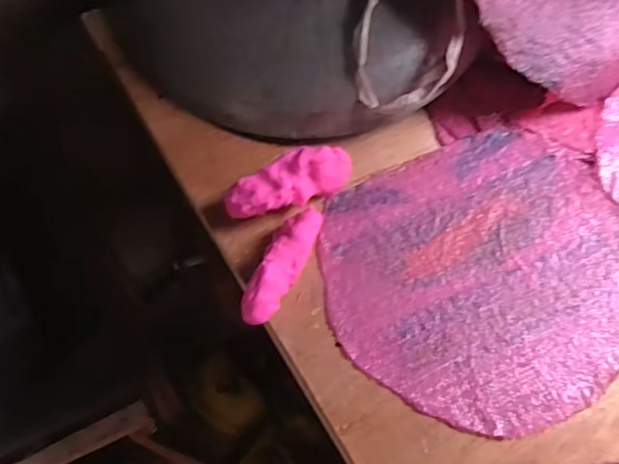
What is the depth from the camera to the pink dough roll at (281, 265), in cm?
53.6
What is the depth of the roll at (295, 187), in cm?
57.1
